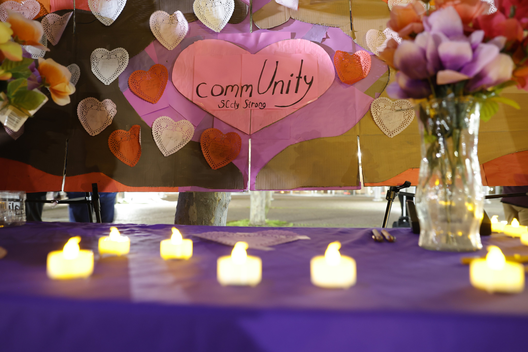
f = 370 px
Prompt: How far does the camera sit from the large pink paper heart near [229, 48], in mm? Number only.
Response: 1167

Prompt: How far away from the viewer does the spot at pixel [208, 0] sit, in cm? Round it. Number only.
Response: 117

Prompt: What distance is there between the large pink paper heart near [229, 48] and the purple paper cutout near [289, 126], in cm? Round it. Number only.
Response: 31

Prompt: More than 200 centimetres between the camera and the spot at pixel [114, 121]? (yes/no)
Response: no

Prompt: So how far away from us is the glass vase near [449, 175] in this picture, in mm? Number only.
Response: 545

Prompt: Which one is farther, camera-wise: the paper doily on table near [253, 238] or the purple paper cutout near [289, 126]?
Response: purple paper cutout

